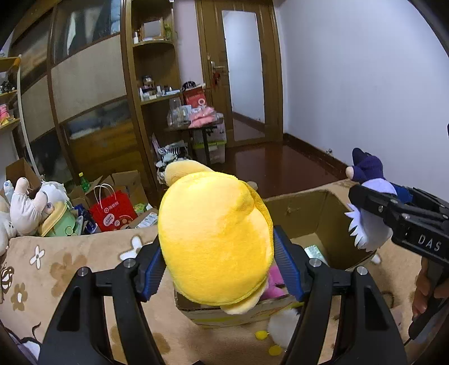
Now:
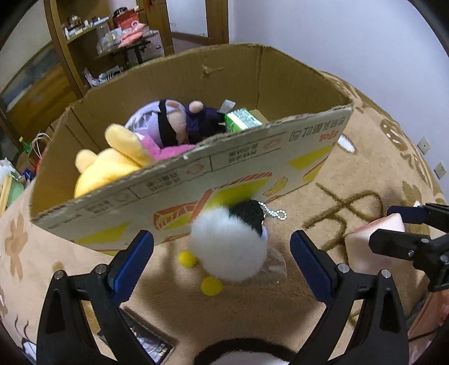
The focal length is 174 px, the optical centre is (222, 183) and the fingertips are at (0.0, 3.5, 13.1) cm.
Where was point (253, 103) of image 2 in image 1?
[313, 229]
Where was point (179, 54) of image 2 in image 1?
[274, 198]
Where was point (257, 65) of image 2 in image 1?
[322, 205]
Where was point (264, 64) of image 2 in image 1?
[326, 204]
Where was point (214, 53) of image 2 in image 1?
[296, 199]
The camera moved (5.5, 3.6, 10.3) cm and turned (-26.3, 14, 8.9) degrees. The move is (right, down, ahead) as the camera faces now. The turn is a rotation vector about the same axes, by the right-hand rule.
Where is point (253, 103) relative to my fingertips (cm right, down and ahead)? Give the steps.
In image 1: (313, 229)
Lens distortion: too large to triangulate
Depth by eye ~ 23.1 cm
Right of the camera ~ 4.5 cm
Down from the camera ~ -11.6 cm
Offset = (right, down, depth) - fingertips = (4.5, -11.6, 23.1) - (0.0, 3.5, 13.1) = (4.5, -15.1, 10.0) cm
Would closing now pinch that exact spot? no
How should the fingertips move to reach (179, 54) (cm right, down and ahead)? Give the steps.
In image 1: (274, 198)
Lens distortion: too large to triangulate
Depth by eye ~ 14.2 cm
Right of the camera ~ -4.5 cm
Down from the camera ~ -13.6 cm
Offset = (right, down, depth) - fingertips = (-4.5, -13.6, 14.2) - (0.0, 3.5, 13.1) = (-4.5, -17.1, 1.1) cm
Would closing now pinch that exact spot? no
